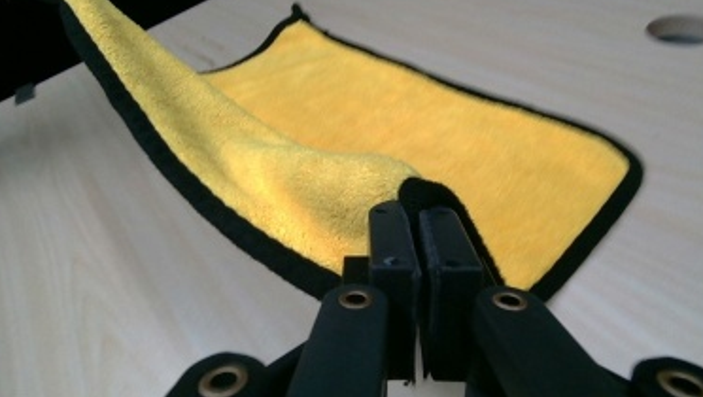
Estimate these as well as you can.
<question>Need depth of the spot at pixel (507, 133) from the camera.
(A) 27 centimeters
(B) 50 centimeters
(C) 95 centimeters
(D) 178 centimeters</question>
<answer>A</answer>
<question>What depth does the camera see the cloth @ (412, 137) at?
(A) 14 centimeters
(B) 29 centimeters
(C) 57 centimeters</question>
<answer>B</answer>
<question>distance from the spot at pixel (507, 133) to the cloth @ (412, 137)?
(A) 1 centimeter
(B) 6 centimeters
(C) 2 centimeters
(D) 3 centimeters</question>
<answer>B</answer>
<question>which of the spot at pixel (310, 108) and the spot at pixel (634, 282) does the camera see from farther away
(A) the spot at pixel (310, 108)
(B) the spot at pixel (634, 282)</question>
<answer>A</answer>
